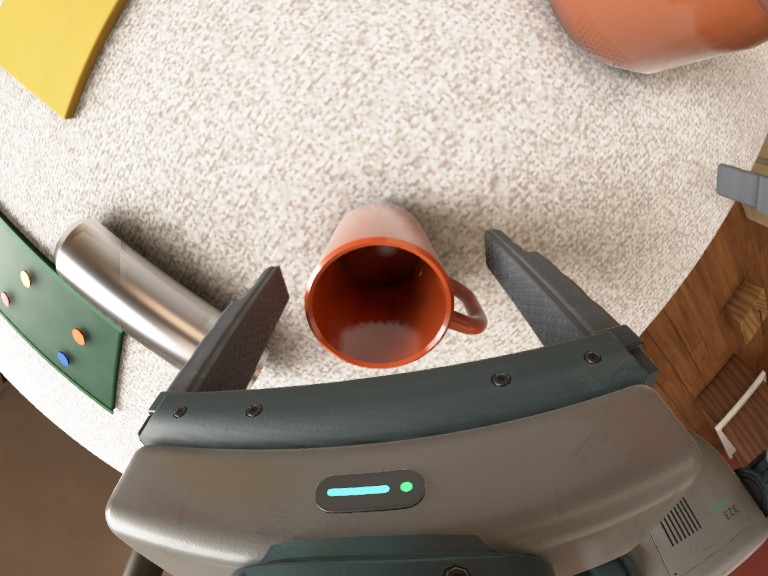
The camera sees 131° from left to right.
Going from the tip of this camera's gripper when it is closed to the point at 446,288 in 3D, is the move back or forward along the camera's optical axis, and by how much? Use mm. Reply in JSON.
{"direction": "back", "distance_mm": 45}

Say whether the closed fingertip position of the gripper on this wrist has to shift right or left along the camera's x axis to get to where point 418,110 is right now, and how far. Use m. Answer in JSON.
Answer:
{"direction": "right", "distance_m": 0.025}

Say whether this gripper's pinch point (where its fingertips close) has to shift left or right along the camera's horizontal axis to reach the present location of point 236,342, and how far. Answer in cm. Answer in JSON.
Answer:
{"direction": "left", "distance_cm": 6.4}

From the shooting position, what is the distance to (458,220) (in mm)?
250

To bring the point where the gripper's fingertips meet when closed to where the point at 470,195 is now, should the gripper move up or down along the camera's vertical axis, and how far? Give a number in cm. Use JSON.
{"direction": "up", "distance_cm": 5.5}

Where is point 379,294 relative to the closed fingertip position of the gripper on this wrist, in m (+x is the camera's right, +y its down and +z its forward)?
(-0.003, 0.019, 0.048)

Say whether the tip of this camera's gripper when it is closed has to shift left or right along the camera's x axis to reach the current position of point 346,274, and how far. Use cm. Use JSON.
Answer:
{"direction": "left", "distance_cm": 2.9}

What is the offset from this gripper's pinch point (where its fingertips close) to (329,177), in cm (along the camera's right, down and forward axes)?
(-3.9, -6.6, 2.7)

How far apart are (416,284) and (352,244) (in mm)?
97

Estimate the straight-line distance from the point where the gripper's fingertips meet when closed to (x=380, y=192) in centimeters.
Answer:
6.5

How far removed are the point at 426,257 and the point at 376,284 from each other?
11.4 cm

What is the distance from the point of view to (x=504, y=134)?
0.221m

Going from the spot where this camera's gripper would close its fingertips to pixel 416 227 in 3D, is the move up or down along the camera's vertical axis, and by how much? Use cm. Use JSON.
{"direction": "up", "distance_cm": 2.2}

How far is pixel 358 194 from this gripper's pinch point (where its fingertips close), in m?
0.066

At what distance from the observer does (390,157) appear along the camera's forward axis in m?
0.229

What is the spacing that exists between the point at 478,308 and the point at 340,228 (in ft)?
0.329

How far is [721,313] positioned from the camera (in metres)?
1.235

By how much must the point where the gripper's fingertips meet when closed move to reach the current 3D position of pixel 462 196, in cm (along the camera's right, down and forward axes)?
(5.9, -5.4, 3.4)

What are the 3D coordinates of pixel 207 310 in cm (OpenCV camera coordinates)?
(-14.3, 1.8, 24.8)

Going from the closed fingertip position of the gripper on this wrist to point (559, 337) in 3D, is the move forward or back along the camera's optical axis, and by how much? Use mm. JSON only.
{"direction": "back", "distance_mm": 97}
